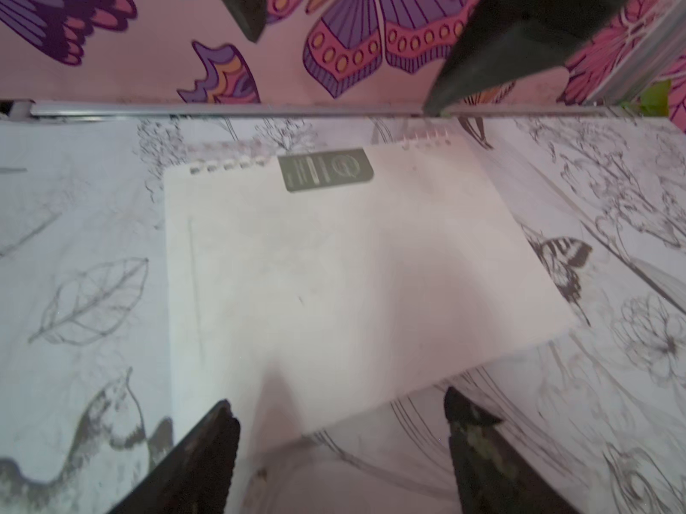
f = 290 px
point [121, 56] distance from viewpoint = 228 mm
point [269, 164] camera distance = 182 mm
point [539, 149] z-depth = 260 mm
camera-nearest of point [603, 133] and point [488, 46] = Point [488, 46]
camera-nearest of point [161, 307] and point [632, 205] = Point [161, 307]
